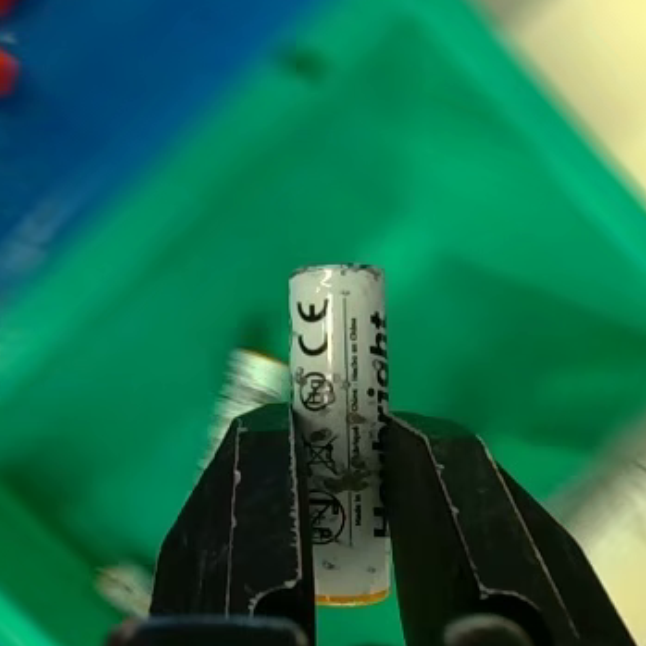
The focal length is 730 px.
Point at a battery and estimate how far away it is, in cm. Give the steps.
Location: (335, 300)
Edge pixels: (335, 265), (346, 603)
Apparent span = sqrt((346 - 335)^2 + (603 - 265)^2) = 338 px
Actual span: about 5.0 cm
Depth = focal length * actual span / apparent span = 730 * 5.0 / 338 = 10.8 cm
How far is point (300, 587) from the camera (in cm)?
6.3
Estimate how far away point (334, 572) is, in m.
0.10
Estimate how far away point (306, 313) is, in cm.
10.9
